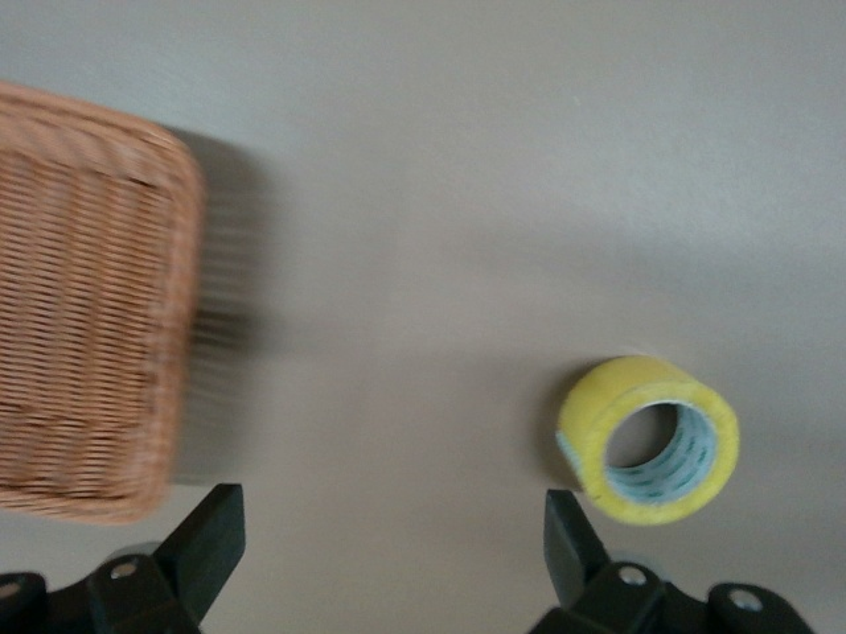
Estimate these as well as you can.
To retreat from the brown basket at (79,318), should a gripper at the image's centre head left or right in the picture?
Right

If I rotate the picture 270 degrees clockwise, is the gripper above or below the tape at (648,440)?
Below

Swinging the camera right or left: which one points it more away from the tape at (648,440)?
Left

